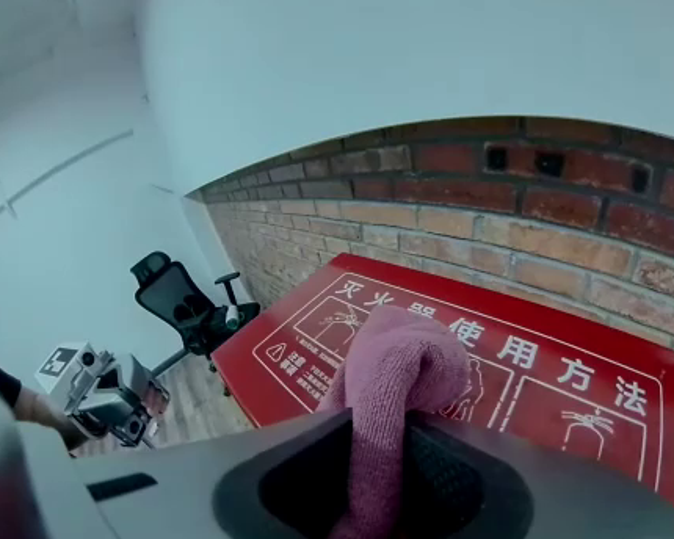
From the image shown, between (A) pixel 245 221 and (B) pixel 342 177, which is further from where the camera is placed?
(A) pixel 245 221

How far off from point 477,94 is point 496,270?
0.965 feet

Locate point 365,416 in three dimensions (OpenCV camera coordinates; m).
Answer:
(0.010, 0.056, 0.080)

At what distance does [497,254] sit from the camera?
347mm

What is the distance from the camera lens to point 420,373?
0.297 feet

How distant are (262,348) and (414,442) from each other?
156 millimetres

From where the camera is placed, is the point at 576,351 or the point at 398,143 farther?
the point at 398,143

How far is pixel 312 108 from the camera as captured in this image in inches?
13.25

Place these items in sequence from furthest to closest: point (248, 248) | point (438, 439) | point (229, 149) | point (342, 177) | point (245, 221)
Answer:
1. point (248, 248)
2. point (245, 221)
3. point (229, 149)
4. point (342, 177)
5. point (438, 439)

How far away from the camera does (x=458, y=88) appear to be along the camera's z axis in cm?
18.1

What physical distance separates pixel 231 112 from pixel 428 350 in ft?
2.271

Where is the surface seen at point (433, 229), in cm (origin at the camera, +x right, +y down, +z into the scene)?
(18.3, -8.0, 43.2)

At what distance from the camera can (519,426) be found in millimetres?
82

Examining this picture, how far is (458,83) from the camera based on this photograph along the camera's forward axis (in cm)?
17.8

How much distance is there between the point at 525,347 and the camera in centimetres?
11.7

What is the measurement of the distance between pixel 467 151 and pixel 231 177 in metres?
1.200

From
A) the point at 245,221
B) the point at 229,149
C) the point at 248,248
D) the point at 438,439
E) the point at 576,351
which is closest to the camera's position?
the point at 438,439

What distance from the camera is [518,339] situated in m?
0.124

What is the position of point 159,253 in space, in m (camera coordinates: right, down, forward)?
(-1.296, -0.140, 1.586)

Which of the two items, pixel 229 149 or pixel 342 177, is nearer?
pixel 342 177

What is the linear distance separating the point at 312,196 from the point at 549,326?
0.672 meters

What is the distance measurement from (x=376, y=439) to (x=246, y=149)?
653 mm

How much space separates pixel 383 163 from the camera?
17.89 inches
